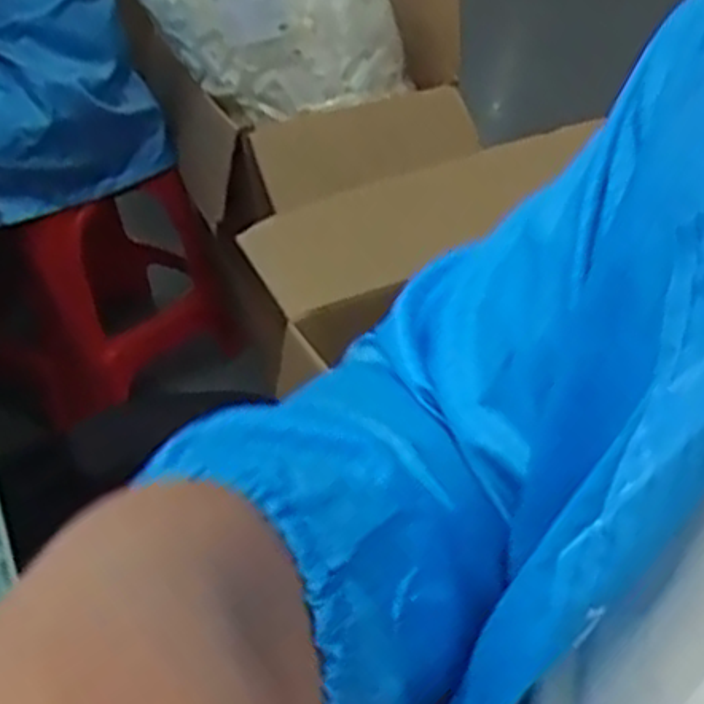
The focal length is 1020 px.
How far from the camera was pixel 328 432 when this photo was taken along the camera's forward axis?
0.277 m

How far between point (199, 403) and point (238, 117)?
645mm

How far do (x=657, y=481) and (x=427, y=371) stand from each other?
15.0cm

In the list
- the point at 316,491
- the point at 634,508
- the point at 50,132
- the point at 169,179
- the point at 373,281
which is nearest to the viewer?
the point at 634,508

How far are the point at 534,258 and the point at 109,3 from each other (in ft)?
4.069

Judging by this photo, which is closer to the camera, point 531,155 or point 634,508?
point 634,508

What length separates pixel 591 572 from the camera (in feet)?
0.722

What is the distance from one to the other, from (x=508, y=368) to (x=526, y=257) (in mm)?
37

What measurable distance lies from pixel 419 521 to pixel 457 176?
113.5 cm

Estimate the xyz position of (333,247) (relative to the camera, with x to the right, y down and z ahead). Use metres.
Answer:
(-0.022, -0.125, 1.221)

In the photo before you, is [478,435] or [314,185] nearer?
[478,435]

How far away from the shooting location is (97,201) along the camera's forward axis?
1.603 meters

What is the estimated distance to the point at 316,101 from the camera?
1455mm

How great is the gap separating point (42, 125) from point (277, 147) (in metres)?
0.320

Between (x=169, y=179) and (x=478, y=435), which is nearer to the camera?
(x=478, y=435)

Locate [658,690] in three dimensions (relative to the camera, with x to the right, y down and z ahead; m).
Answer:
(0.066, 0.073, 0.219)

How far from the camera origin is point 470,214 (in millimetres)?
1392

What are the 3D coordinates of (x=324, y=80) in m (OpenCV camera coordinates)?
(-0.040, -0.386, 1.436)

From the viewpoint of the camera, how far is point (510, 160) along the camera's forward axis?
1433 millimetres

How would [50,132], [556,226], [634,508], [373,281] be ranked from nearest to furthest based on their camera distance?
1. [634,508]
2. [556,226]
3. [373,281]
4. [50,132]

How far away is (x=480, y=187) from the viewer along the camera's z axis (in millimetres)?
1394

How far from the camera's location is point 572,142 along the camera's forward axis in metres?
1.495

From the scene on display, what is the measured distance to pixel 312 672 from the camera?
0.745ft
